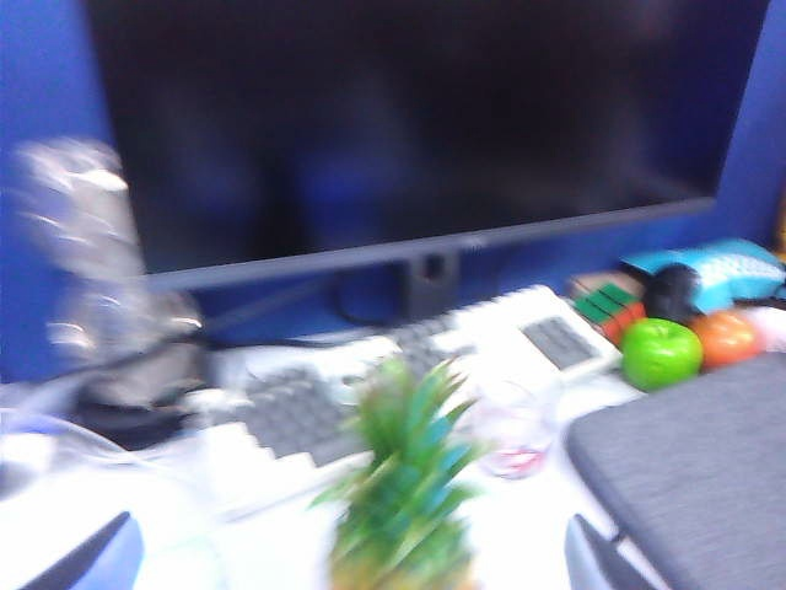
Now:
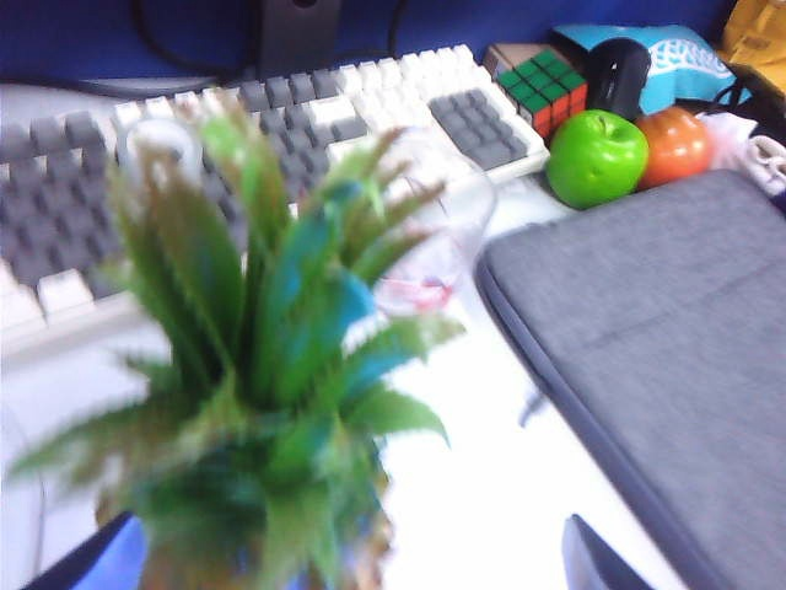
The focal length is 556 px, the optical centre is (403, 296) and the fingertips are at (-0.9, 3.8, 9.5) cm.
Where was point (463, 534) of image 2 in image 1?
out of view
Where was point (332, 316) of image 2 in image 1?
[431, 430]
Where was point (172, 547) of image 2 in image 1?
[358, 548]
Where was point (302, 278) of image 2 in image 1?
[421, 414]
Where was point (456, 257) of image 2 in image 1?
[541, 430]
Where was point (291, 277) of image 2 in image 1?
[416, 414]
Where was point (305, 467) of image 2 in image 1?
[425, 503]
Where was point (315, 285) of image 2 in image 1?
[426, 417]
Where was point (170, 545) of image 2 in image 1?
[357, 546]
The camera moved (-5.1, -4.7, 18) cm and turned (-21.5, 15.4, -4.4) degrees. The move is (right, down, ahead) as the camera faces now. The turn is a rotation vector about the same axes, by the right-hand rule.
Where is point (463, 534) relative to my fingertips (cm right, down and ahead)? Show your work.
In image 1: out of view, so can't triangulate
Depth: about 28.4 cm
Right of the camera = (x - centre x) * depth / focal length = (463 - 403) * 28.4 / 556 = 3.1 cm
Down from the camera = (y - centre y) * depth / focal length = (534 - 296) * 28.4 / 556 = 12.2 cm
Offset = (right, down, depth) - fingertips = (3.1, 12.2, 28.4) - (-0.9, 3.8, 9.5) = (4.0, 8.4, 18.9) cm
Would closing now pinch that exact spot? no
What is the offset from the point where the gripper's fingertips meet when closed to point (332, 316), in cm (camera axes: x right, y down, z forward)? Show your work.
In image 1: (431, 430)
Lens distortion: small
Corrected for the turn = (431, 430) rotated by (21.5, -15.4, 4.4) degrees = (276, 214)
Disparity in y = 214 - 316 = -102 px
Pixels from centre = 214 - 296 = -82 px
Depth = (focal length * move down - pixels from centre * move ahead) / disparity = (556 * (-4.7) - (-82) * 18) / (-102) = (-2613.2 - (-1476)) / (-102) = -1137.2 / (-102) = 11.1 cm
Right of the camera = (x - centre x) * depth / focal length = (332 - 403) * 11.1 / 556 = -1.4 cm
Down from the camera = (y - centre y) * depth / focal length = (316 - 296) * 11.1 / 556 = 0.4 cm
Offset = (right, down, depth) - fingertips = (-1.4, 0.4, 11.1) - (-0.9, 3.8, 9.5) = (-0.5, -3.4, 1.6) cm
Would closing now pinch that exact spot? no
